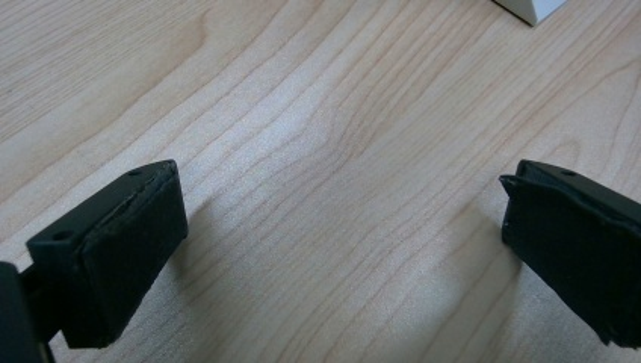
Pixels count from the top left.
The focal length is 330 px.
Q1. How far does the spot at pixel x=540, y=79 lie from the point of view of this shot, in inches?
A1. Estimated at 4.7 in.

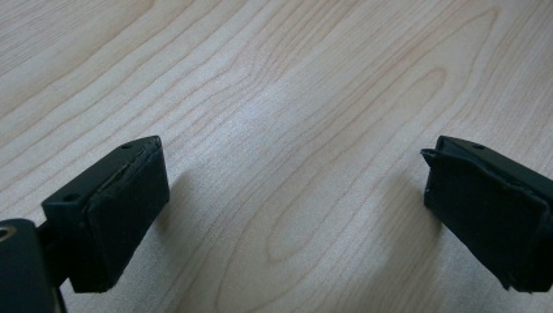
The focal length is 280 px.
Q2. How far does the spot at pixel x=403, y=137 lie from the point of view of this shot, in inches?
A2. Estimated at 4.3 in.

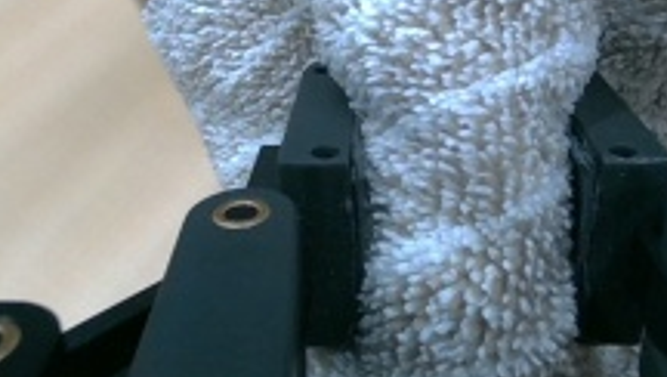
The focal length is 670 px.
Q3. How far does the spot at pixel x=557, y=137 lie from the point of view of this shot, in inches?
A3. Estimated at 3.3 in.

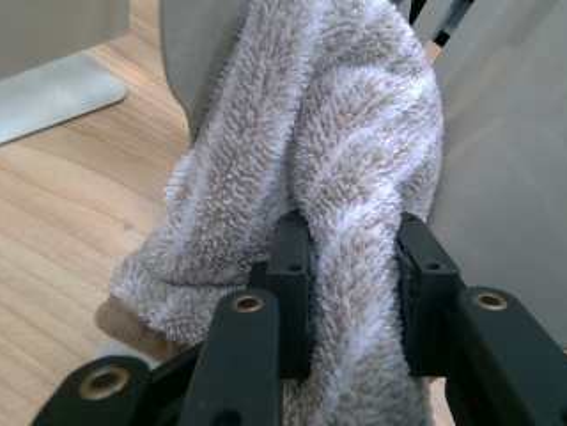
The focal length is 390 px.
Q4. How far does the spot at pixel x=25, y=281 lie from the point of view of this shot, in inches?
A4. Estimated at 5.0 in.

